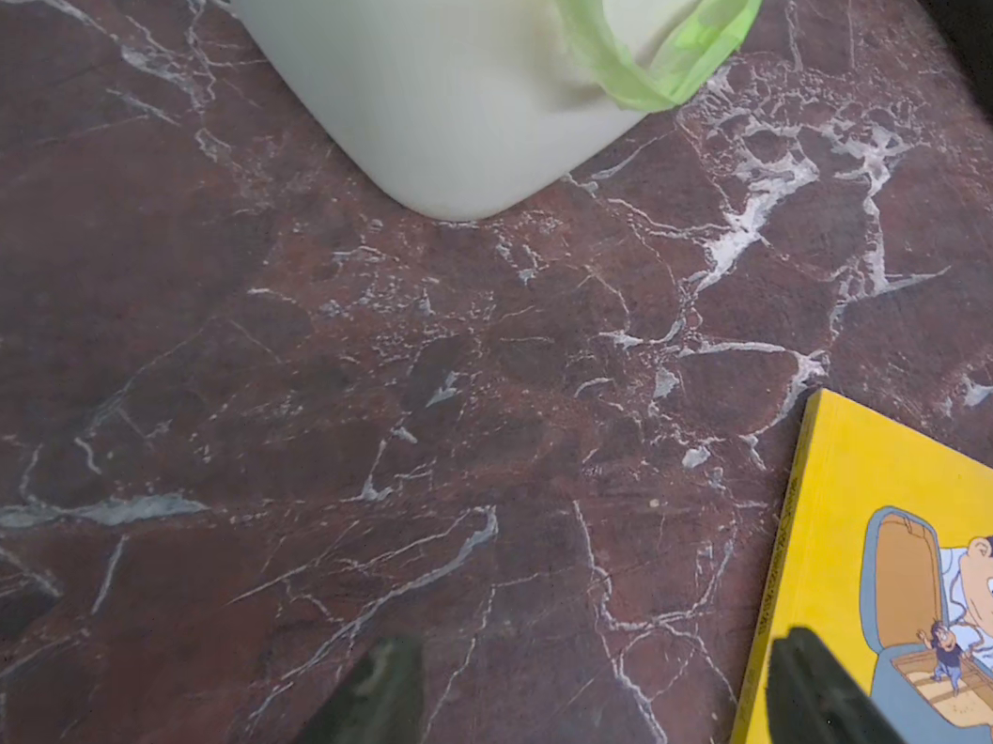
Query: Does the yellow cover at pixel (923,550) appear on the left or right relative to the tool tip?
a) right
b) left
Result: a)
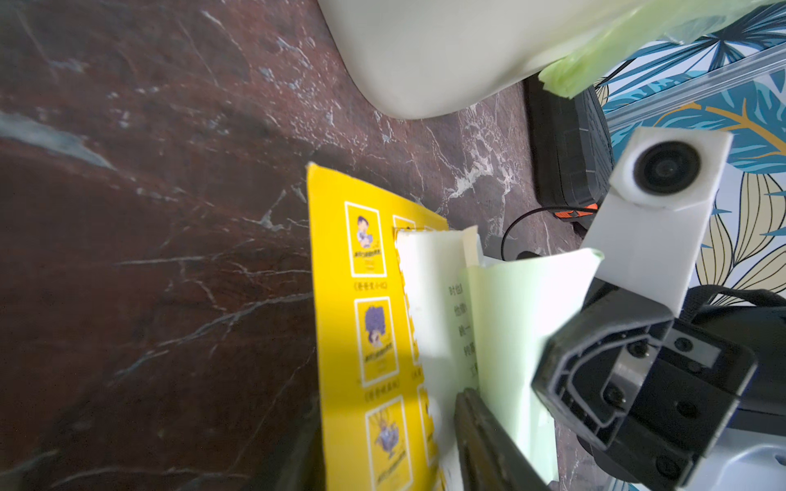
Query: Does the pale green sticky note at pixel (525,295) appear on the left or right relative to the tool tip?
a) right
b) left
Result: a)
